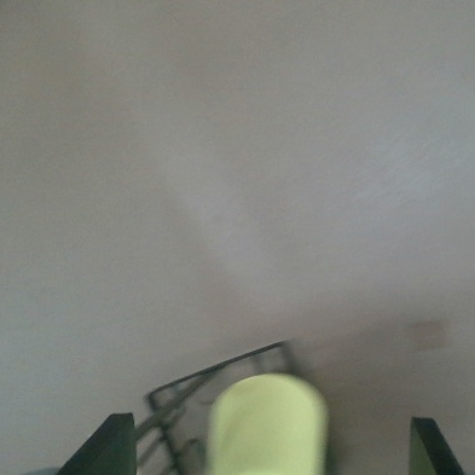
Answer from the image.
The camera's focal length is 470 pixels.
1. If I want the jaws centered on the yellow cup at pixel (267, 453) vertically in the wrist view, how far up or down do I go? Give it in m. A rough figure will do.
0.06 metres down.
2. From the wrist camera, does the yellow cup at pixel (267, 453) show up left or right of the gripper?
Left.
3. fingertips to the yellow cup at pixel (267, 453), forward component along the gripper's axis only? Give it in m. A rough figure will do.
0.09 metres.
